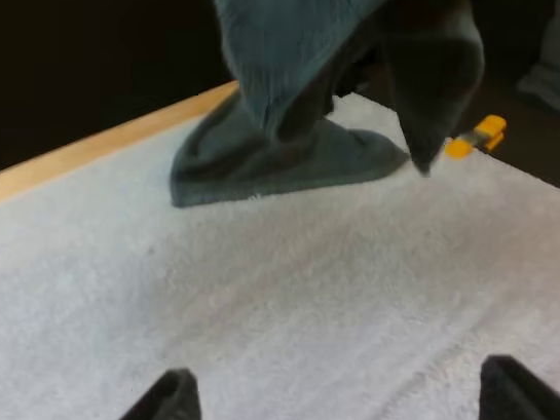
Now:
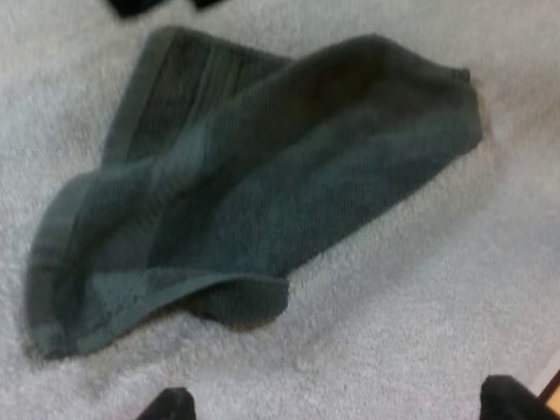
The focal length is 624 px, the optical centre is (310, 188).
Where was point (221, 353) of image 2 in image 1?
out of view
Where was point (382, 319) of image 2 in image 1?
out of view
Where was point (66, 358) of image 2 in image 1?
out of view
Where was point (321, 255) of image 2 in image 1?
out of view
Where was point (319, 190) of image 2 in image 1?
out of view
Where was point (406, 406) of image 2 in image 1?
out of view
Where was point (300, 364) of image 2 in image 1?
out of view
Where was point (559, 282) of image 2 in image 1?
out of view
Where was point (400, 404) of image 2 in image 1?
out of view
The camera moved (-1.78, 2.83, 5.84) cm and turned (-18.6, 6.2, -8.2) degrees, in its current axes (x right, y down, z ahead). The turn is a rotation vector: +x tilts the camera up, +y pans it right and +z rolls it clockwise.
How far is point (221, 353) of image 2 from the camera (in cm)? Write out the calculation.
Match in image 1: out of view, so can't triangulate
Estimated depth ≈ 33.3 cm
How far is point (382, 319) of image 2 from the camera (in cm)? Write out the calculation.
Match in image 1: out of view, so can't triangulate
Estimated depth ≈ 36.5 cm
